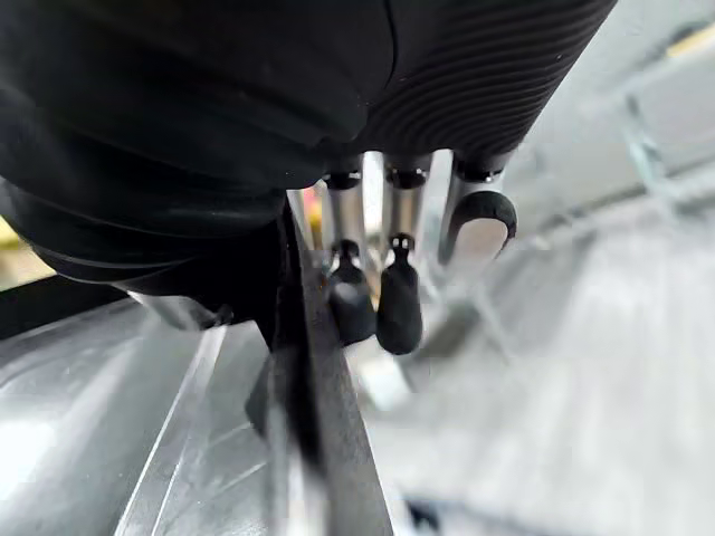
Query: What's the distance to the spot at (58, 221) from the camera position (inches)?
Result: 2.5 in.
Query: distance from camera to the spot at (316, 404) (inches)?
Result: 2.2 in.
Query: Which is closer to where the photo was taken from, the spot at (488, 261) or the spot at (260, 36)?
Result: The spot at (260, 36).
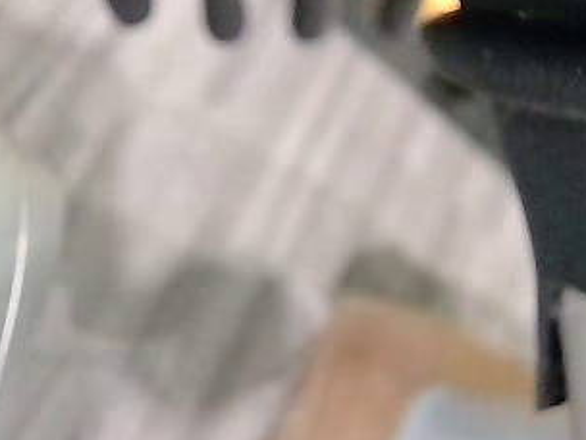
Query: What's the distance to the spot at (211, 145) from the camera position (inches)?
Result: 23.2 in.
Query: distance from camera to the spot at (558, 356) (inches)?
Result: 3.9 in.
Query: Which is closer to where the photo was taken from, the spot at (266, 427) or the spot at (16, 82)?
Result: The spot at (16, 82).
